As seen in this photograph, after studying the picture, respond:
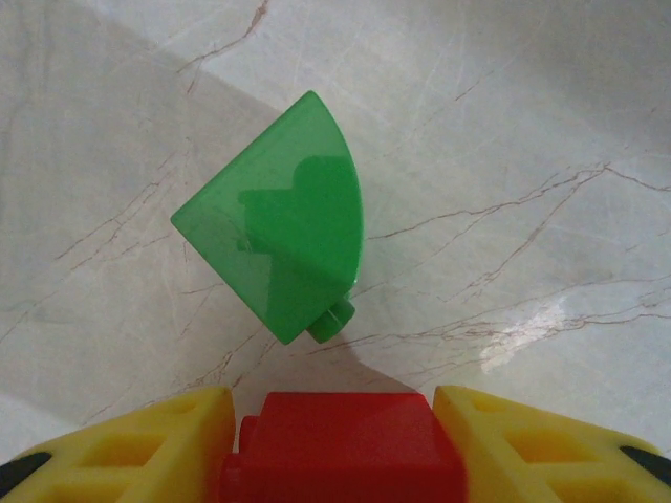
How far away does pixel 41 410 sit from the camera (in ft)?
0.33

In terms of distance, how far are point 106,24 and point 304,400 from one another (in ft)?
0.33

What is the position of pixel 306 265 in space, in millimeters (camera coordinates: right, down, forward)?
(-4, 2, 67)

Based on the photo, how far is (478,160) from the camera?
0.10 metres

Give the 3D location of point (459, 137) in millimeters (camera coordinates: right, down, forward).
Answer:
(31, -27, 97)

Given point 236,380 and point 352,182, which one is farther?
point 236,380

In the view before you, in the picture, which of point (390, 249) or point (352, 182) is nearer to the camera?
point (352, 182)

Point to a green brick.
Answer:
(278, 236)

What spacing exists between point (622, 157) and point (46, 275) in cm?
14.1

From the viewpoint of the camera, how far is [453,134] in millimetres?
97

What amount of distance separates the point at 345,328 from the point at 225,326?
0.095ft

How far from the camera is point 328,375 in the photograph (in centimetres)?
10.0

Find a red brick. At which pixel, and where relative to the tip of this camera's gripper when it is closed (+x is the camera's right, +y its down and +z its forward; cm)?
(336, 451), offset (0.0, 0.1, -1.8)

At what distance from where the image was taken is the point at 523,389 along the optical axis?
0.330 feet

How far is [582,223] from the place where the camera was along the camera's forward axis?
3.85 inches

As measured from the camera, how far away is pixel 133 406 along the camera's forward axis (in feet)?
0.33

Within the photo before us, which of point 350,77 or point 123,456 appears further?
point 350,77

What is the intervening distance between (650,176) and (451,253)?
51 mm

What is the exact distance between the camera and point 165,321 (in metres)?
0.10
